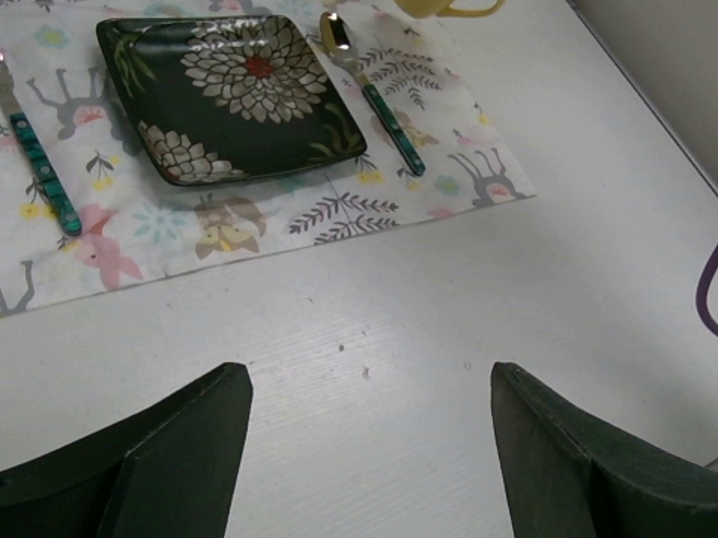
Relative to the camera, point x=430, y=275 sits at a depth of 20.5 inches.
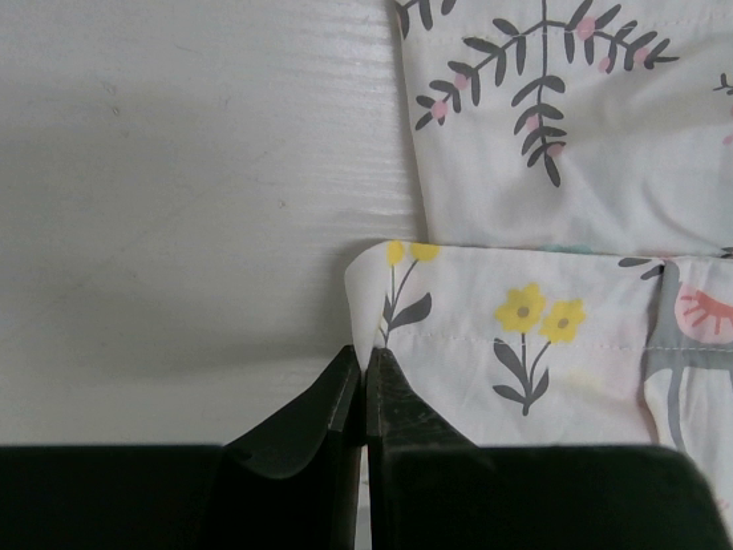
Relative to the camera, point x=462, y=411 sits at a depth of 6.1 inches.
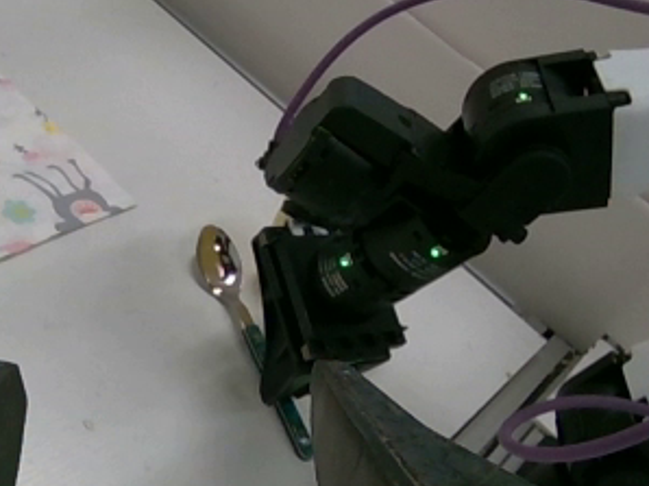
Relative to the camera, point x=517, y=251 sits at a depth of 36.6 inches.
